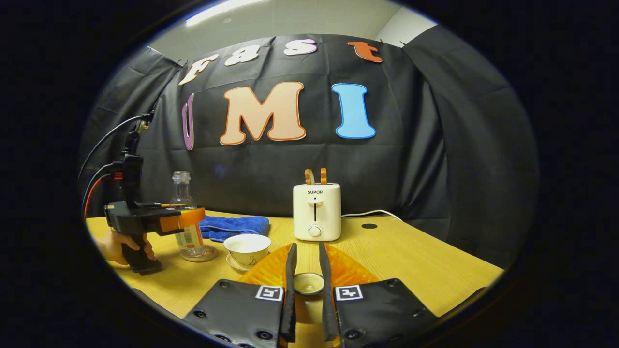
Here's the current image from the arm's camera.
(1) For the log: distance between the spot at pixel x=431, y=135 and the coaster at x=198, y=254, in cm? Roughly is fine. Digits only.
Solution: 93
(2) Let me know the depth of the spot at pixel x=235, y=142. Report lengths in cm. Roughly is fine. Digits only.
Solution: 62
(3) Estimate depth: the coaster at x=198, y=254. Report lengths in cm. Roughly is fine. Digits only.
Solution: 24
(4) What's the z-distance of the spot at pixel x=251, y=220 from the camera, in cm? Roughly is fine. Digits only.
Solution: 46
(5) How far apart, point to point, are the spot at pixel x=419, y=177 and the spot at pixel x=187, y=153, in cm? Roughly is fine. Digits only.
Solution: 117
